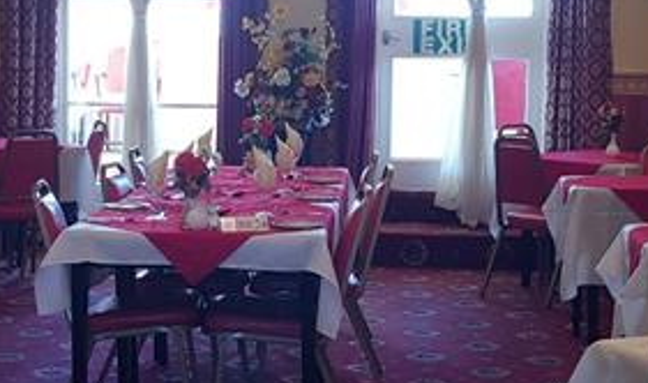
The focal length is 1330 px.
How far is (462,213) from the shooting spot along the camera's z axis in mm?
9227

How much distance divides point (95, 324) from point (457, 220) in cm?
498

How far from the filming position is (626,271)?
5.14 meters

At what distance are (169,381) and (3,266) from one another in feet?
10.2

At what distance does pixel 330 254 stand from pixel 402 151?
469cm

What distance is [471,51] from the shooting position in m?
9.19

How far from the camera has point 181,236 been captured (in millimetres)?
4557

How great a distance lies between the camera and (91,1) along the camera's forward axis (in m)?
9.37

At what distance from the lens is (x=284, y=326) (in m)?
4.74

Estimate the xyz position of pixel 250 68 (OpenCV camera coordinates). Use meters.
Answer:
(-0.51, -0.85, 9.16)

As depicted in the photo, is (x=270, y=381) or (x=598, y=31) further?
(x=598, y=31)

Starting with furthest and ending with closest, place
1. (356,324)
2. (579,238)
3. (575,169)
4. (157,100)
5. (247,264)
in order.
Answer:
(157,100) → (575,169) → (579,238) → (356,324) → (247,264)

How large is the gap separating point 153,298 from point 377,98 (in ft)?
13.9

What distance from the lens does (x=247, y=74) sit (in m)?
8.58

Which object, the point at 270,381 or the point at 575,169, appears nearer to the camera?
the point at 270,381

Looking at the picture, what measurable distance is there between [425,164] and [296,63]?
4.66ft

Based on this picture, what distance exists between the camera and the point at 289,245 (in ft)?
14.9

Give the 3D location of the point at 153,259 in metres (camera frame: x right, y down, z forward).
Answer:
(-0.59, 0.24, 4.56)

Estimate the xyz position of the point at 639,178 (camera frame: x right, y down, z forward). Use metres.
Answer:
(1.60, -0.06, 6.92)

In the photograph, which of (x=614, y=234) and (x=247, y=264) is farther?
(x=614, y=234)

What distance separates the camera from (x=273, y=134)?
24.8 ft

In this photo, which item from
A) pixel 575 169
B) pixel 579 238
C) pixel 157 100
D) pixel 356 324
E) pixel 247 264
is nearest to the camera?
pixel 247 264

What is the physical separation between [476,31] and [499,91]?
0.51 m
